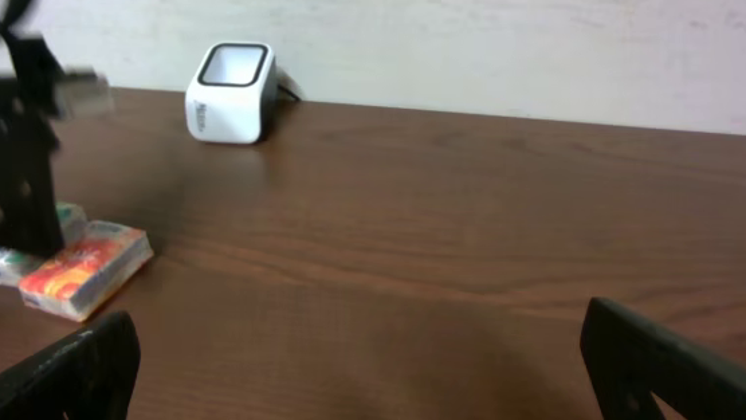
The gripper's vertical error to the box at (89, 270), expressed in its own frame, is 4.0 inches down.
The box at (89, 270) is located 10.6 inches from the end effector's fingertips.
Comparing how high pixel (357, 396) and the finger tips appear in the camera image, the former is lower.
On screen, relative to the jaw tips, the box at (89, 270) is higher.
